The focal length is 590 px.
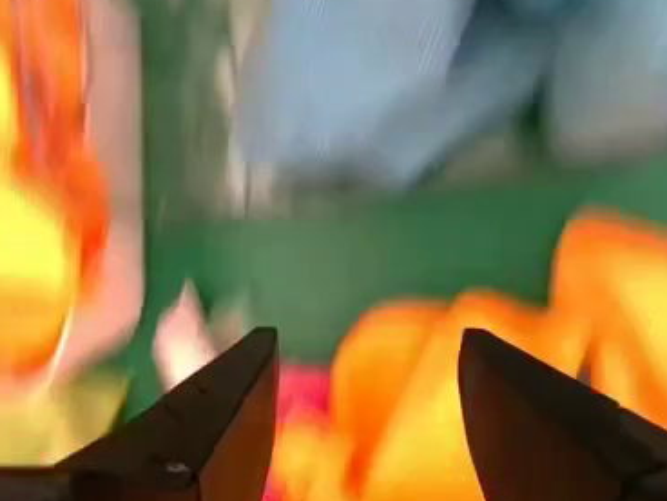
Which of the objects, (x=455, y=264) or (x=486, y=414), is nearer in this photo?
(x=486, y=414)

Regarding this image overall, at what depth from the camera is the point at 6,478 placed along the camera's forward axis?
0.115 ft

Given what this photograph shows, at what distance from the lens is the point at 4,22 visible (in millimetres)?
187

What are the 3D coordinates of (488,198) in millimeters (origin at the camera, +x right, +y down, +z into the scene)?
(72, -24, 277)

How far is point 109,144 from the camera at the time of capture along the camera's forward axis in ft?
0.814

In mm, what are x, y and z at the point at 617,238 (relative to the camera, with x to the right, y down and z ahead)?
(124, -5, 261)

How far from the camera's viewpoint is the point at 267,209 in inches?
11.42

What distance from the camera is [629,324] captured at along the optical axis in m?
0.236

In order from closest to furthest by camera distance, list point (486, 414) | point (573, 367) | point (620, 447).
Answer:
point (620, 447) → point (486, 414) → point (573, 367)

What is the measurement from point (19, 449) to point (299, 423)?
0.136m

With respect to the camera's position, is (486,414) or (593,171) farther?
(593,171)

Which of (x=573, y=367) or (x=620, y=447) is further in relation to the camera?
(x=573, y=367)

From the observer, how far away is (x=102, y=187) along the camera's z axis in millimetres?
229

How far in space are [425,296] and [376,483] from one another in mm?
90

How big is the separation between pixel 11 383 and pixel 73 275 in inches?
2.07

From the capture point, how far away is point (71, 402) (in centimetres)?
27.4

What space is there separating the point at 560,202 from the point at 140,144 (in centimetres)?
20.2

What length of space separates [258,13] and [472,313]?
179 mm

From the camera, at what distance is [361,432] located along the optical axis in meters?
0.243

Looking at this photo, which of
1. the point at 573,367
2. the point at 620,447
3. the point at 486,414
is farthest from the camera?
the point at 573,367

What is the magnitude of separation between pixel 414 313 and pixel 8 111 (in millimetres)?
182

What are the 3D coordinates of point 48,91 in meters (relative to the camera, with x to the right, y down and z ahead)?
(-0.099, -0.055, 0.200)

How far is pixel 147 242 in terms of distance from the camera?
29.7cm
